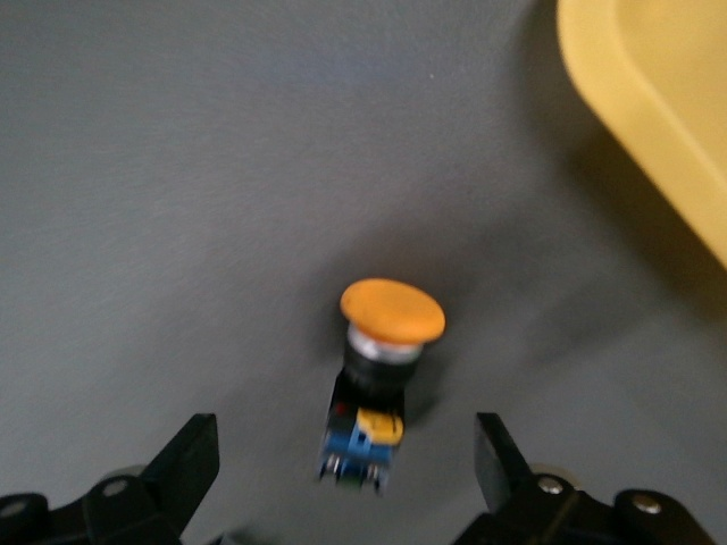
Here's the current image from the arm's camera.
**Does the camera see the round orange-yellow cap at (392, 312) at a greater distance than point (487, 361)? Return JSON.**
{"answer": false}

**Does the camera see point (120, 340) at a greater distance than point (163, 28)? Return JSON.**
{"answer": true}

**Does the camera see point (222, 141) at a greater distance than point (606, 77)? Return JSON.**
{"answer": true}

**Tell me the distance between the camera and the orange-capped push-button switch at (375, 375). [cm] Return JSON.**
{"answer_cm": 16.3}

